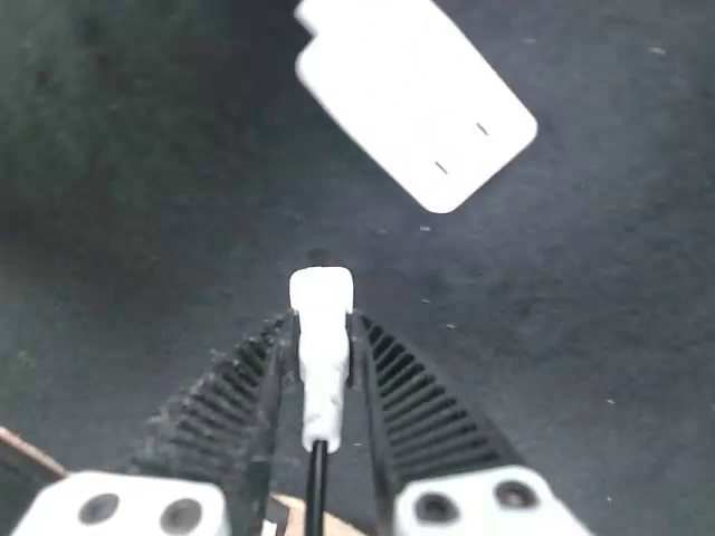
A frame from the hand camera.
Measured point to point, the surface at (x=121, y=327) and the two-prong plug located at (x=322, y=293) are 7.4cm apart.
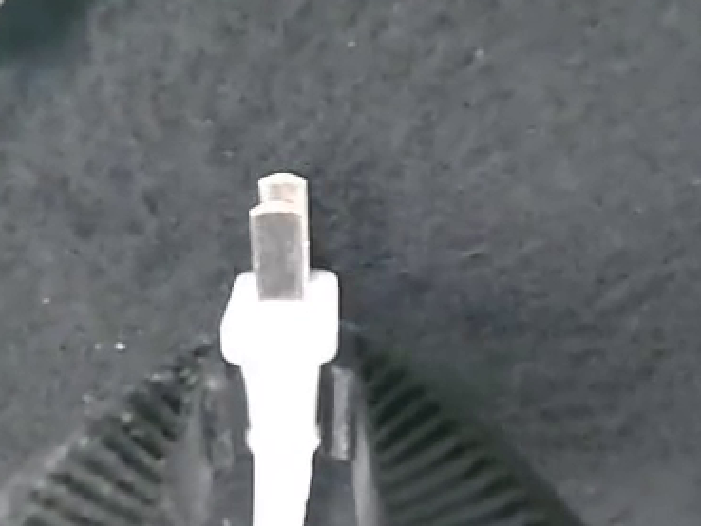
Measured point to point, the surface at (x=624, y=405) and the white two-prong plug located at (x=280, y=308) are 5.7cm apart.
